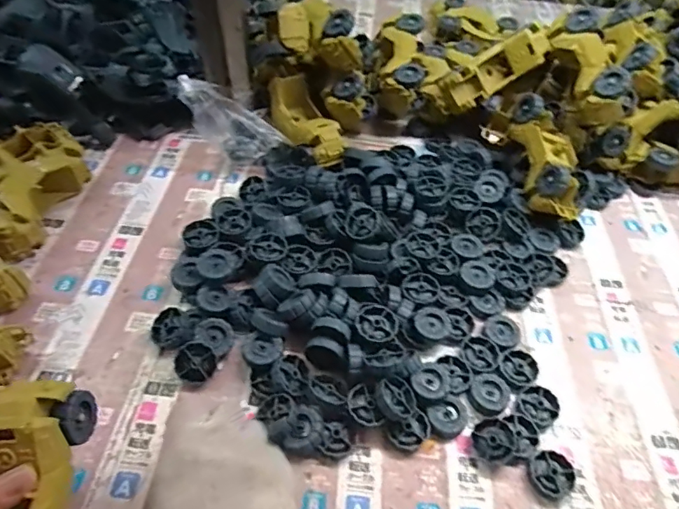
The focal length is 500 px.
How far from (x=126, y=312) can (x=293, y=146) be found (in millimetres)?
293

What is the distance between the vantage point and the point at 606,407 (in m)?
0.488

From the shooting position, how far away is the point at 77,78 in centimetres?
67.1

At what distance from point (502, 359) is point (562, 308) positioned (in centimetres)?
11.6

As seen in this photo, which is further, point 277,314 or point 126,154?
point 126,154

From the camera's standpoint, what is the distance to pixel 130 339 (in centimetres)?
50.7

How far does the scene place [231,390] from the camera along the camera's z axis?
1.557 feet

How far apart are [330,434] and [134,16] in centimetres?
70.8

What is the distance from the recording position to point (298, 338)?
50.0 cm

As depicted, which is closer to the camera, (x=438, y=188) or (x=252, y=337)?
(x=252, y=337)

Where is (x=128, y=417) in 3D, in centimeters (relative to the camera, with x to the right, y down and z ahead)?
(-18.8, 14.6, 45.2)

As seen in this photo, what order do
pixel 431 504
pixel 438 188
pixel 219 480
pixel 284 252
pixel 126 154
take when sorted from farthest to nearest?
pixel 126 154, pixel 438 188, pixel 284 252, pixel 431 504, pixel 219 480

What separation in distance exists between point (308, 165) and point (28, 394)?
0.416m

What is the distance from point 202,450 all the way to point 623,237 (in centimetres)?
57.7

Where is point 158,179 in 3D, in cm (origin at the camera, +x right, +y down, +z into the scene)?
(-24.1, -10.0, 67.5)

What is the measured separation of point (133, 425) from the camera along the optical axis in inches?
17.64

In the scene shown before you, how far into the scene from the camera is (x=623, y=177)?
27.91 inches

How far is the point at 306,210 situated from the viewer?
59.7 cm

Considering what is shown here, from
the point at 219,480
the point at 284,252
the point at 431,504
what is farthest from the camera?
the point at 284,252

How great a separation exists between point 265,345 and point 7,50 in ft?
1.950

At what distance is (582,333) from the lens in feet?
1.789

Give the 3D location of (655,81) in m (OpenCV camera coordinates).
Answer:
(0.412, -0.226, 0.646)

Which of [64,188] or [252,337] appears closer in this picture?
[252,337]
